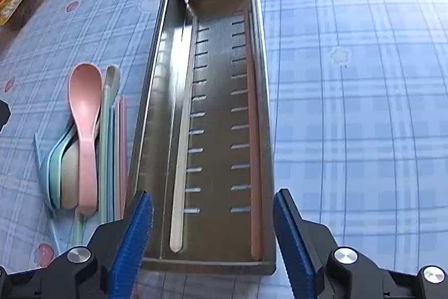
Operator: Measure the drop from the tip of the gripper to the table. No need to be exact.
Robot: About 0.08 m
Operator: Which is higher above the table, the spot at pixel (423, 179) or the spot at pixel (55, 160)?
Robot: The spot at pixel (55, 160)
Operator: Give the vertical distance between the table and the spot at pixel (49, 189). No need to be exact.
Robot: About 0.03 m
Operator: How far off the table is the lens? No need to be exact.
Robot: About 0.21 m
